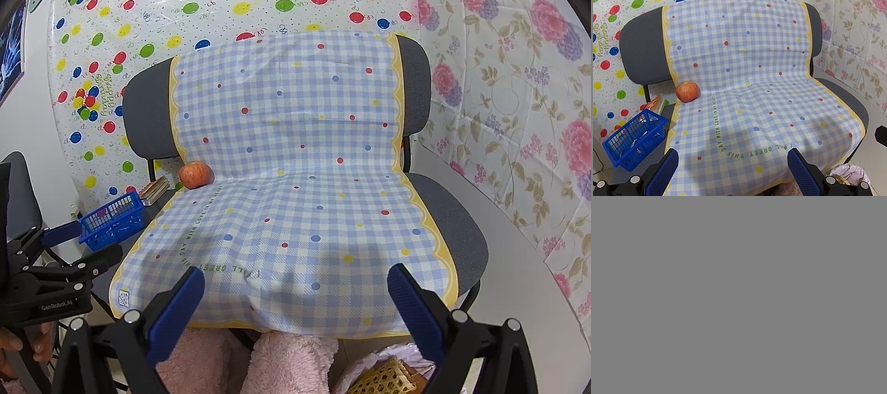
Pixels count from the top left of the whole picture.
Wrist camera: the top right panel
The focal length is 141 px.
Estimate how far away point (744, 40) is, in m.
0.444
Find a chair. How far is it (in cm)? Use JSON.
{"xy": [642, 52], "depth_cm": 38.2}
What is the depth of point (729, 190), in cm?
22.9
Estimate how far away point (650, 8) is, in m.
0.360
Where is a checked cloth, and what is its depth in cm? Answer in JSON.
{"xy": [753, 93], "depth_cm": 45.9}
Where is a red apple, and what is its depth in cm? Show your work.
Position in the image: (687, 91)
Edge pixels: (677, 97), (698, 86)
Apparent size = √((698 − 677)² + (97 − 86)²) = 24 px
Real size ≈ 8.0 cm
Depth = focal length × real size ÷ apparent size = 141 × 8.0 ÷ 24 = 47.0 cm
